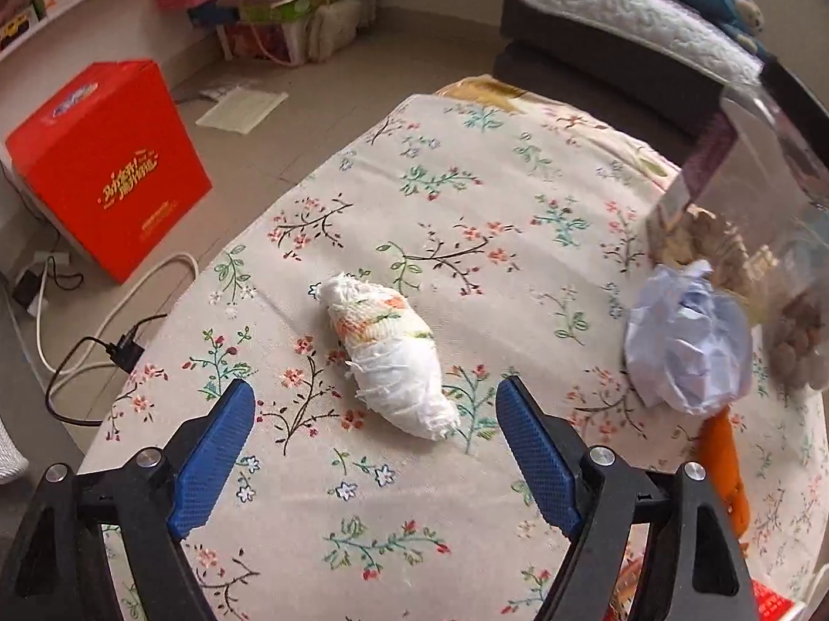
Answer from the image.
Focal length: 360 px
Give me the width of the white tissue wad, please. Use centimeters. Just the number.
4
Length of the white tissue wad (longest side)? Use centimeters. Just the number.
7
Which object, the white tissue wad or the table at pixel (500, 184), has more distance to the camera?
table
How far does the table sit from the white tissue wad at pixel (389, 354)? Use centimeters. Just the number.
14
